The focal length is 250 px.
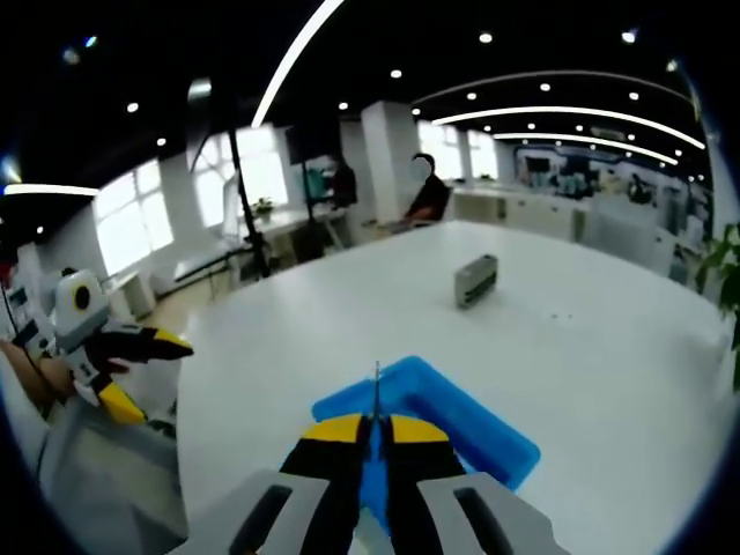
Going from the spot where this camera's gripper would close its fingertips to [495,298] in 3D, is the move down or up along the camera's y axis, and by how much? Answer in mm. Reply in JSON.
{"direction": "up", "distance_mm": 53}

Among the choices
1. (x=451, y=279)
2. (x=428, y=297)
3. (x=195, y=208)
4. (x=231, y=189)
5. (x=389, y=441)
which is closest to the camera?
(x=389, y=441)

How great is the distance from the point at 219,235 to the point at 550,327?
4.155 meters

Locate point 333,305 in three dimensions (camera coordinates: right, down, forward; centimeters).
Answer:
(-8.2, 2.4, 49.8)

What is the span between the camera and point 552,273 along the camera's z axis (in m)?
0.494

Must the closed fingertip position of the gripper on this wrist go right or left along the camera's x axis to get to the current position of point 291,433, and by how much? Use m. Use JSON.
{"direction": "left", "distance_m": 0.097}

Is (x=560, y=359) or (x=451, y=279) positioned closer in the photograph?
(x=560, y=359)

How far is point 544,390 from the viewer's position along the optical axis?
0.228 meters

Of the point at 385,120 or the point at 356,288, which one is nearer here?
the point at 356,288

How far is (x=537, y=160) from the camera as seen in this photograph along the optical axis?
3.540 m

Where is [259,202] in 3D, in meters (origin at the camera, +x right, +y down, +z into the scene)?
(-1.386, -1.114, 2.586)

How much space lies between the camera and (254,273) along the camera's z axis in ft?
6.348

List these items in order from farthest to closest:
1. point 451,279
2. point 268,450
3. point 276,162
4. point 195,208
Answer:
1. point 276,162
2. point 195,208
3. point 451,279
4. point 268,450

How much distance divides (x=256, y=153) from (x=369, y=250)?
3.758 meters

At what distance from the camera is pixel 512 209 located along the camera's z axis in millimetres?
2173

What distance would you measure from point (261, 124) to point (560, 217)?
440.5cm

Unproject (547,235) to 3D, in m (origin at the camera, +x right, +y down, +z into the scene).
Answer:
(1.733, -0.590, 1.928)

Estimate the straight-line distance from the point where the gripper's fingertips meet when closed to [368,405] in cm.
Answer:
12.6

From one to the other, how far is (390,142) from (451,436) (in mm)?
3883

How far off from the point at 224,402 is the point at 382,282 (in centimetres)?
41.8

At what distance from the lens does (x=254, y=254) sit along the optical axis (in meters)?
0.857

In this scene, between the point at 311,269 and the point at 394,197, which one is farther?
the point at 394,197

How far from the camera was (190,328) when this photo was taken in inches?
19.14

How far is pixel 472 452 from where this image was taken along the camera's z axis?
0.183 m

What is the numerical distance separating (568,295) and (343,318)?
471 millimetres

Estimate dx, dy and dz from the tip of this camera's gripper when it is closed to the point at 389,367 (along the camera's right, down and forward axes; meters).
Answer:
(0.012, 0.015, 0.123)

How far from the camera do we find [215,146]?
9.001ft
